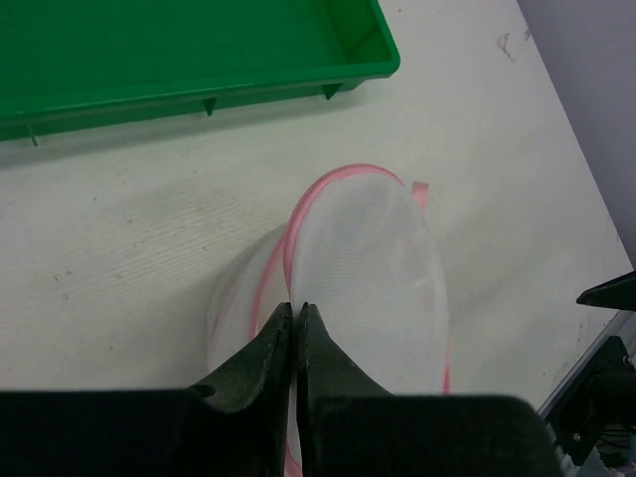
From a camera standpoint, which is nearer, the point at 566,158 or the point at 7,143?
the point at 7,143

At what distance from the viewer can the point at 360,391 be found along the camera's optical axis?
73mm

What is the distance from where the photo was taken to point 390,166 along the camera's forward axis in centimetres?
42.0

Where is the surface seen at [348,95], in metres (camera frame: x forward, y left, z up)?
(0.411, -0.025, 0.155)

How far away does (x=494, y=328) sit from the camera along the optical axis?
0.449m

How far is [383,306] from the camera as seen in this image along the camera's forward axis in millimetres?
189

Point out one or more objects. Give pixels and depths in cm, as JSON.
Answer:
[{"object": "laundry bag", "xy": [368, 268], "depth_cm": 18.3}]

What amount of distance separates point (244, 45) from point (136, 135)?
0.138m

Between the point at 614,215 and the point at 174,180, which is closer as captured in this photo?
the point at 174,180

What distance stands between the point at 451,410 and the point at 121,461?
0.027m

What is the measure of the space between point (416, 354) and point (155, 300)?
191 mm

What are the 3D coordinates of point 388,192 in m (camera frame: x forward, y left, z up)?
(0.192, -0.032, 0.024)

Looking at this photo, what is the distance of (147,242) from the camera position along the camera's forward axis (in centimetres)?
28.8

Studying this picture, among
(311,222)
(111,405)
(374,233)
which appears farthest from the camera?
(374,233)

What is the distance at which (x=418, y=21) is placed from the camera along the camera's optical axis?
49.4 centimetres

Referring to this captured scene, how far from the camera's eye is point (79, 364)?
0.253 meters

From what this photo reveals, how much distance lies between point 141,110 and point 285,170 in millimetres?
127

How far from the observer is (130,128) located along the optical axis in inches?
11.72
